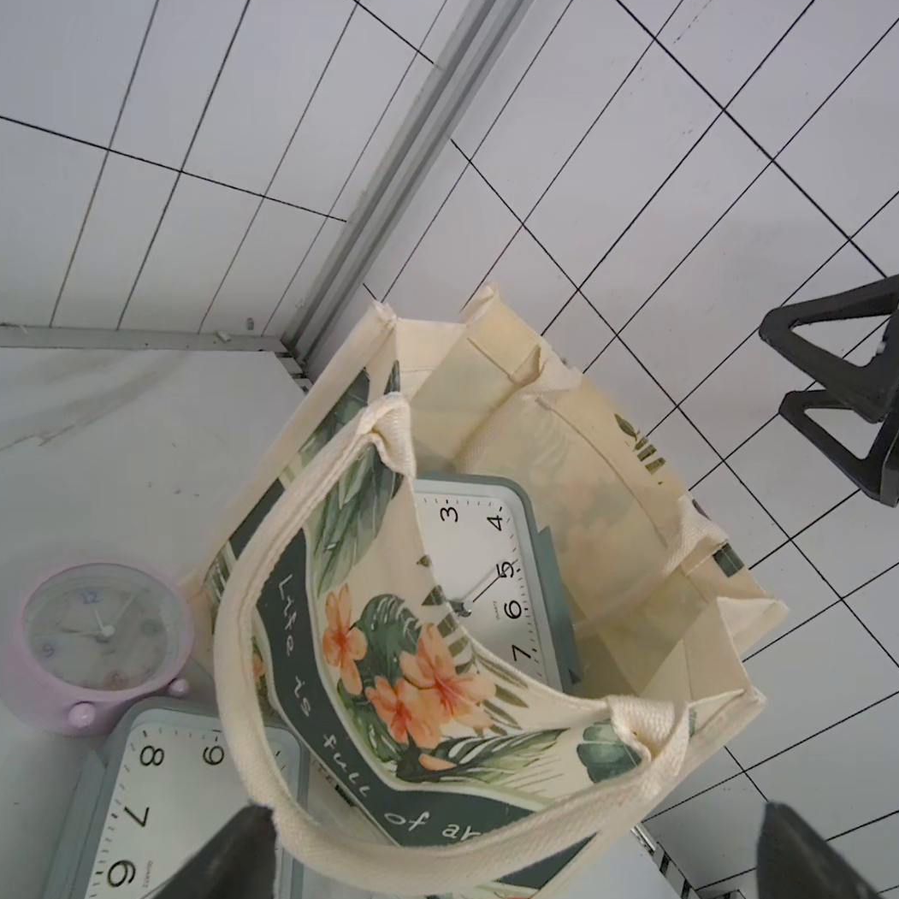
Laterally, the canvas bag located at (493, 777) lies away from the gripper tips by 0.3 cm left.
To center on the alarm clock located at (99, 631), the arm must translate left.
